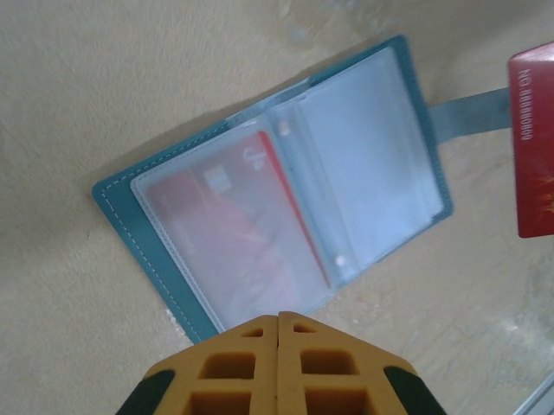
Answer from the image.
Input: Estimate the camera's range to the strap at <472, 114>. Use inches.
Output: 7.1 inches or so.
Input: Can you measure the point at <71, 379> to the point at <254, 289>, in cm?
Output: 8.3 centimeters
